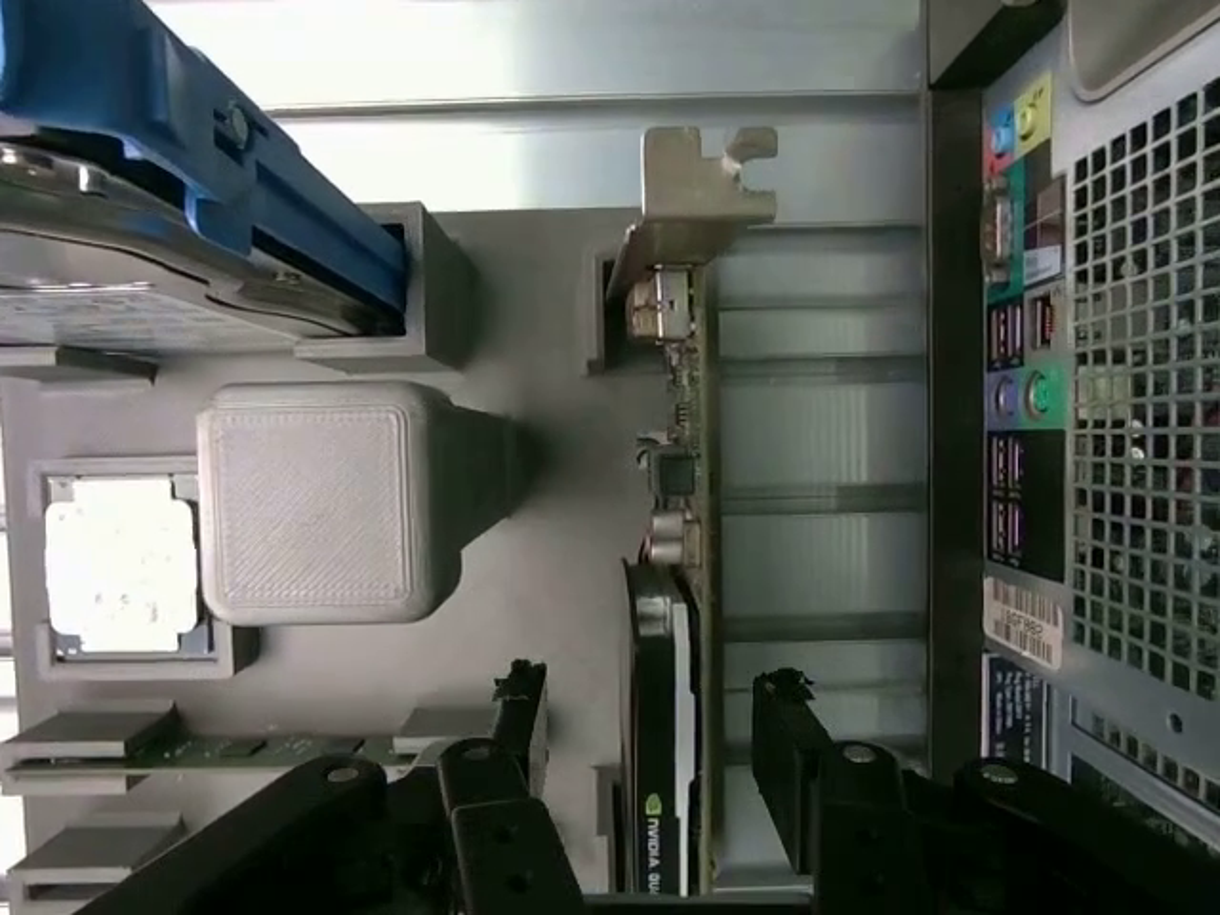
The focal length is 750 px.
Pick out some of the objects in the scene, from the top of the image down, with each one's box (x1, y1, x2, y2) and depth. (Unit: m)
1. gray plastic block: [294, 204, 478, 376], 0.198 m
2. gray component tray: [0, 210, 665, 886], 0.228 m
3. gray plastic block: [0, 347, 156, 381], 0.187 m
4. gray plastic block: [196, 381, 520, 627], 0.085 m
5. computer processor: [34, 458, 259, 682], 0.212 m
6. gray plastic block: [0, 703, 179, 797], 0.210 m
7. gray plastic block: [393, 705, 499, 755], 0.214 m
8. gray plastic block: [10, 812, 185, 915], 0.213 m

